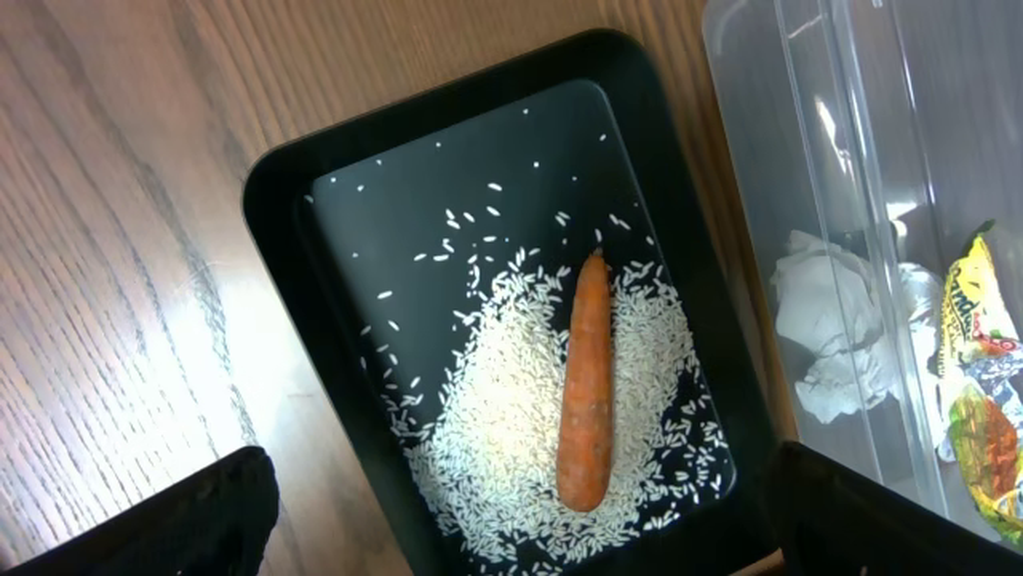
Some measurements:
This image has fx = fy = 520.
Question: 1 centimeter of clearance, enough for the carrot? (Y/N)
Answer: N

Question: What would a ruler say the carrot is, lengthwise in centimetres? No need to be exact. Leave out the unit.
Answer: 13

